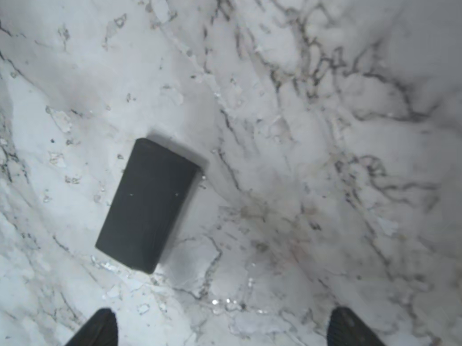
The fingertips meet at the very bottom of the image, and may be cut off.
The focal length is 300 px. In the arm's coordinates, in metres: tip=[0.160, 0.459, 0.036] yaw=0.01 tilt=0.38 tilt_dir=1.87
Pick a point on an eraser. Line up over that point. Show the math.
Eraser: pixel (148, 204)
Going straight down, the gripper lands at: (224, 284)
Error right in the image ≈ -0.028 m
Error up in the image ≈ 0.032 m
Image right, in the arm's axes = (cos(yaw), sin(yaw)) = (cos(0.01), sin(0.01)) = (1.000, 0.010)
Image up, in the arm's axes = (-sin(yaw), cos(yaw)) = (-0.010, 1.000)
Move = error right × image right + error up × image up = -0.028 × (1.000, 0.010) + 0.032 × (-0.010, 1.000) = (-0.028, 0.032) m
New position = tip + move = (0.160, 0.459) + (-0.028, 0.032) = (0.132, 0.491) m
Distance to move = √((-0.028)² + 0.032²) = 0.043 m
Lined up before the move (within 0.02 m)? 0.043 ≥ 0.02, so no
